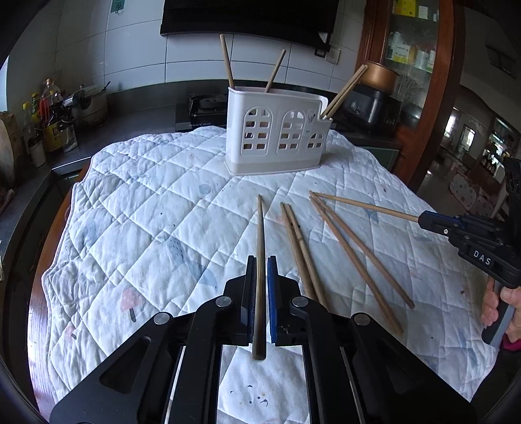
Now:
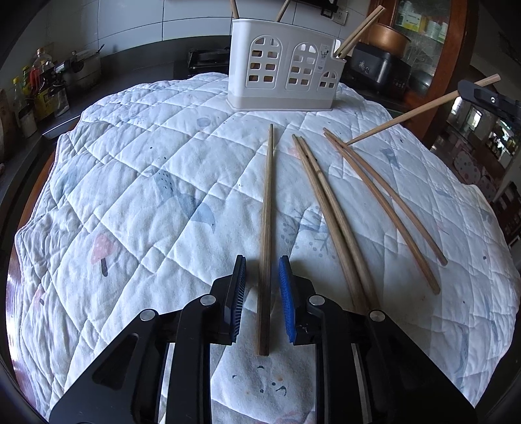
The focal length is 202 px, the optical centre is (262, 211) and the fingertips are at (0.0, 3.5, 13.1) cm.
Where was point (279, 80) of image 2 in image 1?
[270, 146]
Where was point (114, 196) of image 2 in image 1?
[134, 256]
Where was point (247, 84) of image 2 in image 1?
[242, 152]
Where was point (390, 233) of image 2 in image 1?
[359, 287]
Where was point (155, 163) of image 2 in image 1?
[166, 230]
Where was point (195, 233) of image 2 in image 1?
[203, 293]
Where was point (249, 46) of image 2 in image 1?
[243, 118]
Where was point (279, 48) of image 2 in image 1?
[270, 117]
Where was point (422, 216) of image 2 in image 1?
[394, 266]
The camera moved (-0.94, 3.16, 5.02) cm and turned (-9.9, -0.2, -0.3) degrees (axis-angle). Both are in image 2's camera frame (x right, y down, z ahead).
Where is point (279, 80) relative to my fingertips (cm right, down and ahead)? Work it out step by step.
In image 1: (270, 146)
Lens distortion: too large to triangulate
Depth by eye: about 24.9 cm
Right of the camera: about 2.4 cm
Down from the camera: about -19.1 cm
Offset = (right, down, depth) - fingertips = (2.4, -19.1, 24.9) - (0.0, 3.5, 13.1) = (2.4, -22.6, 11.8) cm
Between the fingers? no
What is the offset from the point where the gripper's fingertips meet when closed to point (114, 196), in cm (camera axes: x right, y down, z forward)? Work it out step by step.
In image 1: (134, 256)
Lens distortion: too large to triangulate
Depth by eye: about 14.8 cm
Right of the camera: about -13.6 cm
Down from the camera: about -1.4 cm
Offset = (right, down, depth) - fingertips = (-13.6, -1.4, 14.8) - (0.0, 3.5, 13.1) = (-13.6, -4.9, 1.7) cm
Between the fingers? no
